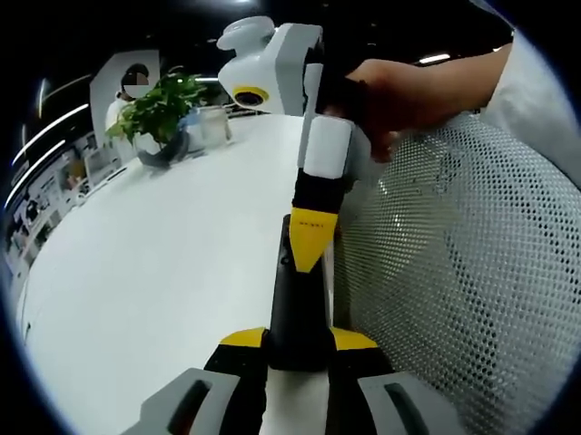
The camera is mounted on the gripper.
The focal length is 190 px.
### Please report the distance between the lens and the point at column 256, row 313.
14 cm.

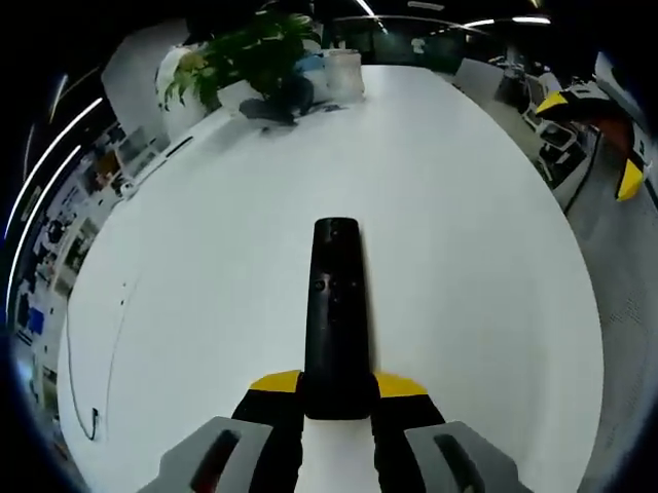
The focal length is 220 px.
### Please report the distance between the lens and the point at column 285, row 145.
31 cm.

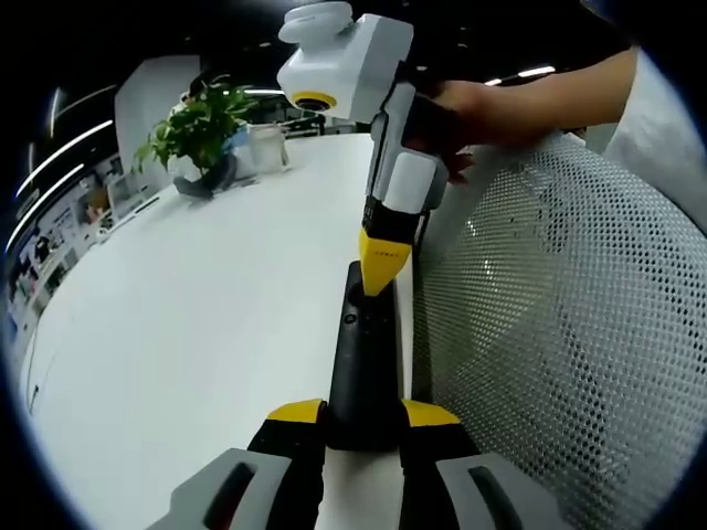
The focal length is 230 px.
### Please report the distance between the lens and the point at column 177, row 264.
24 cm.

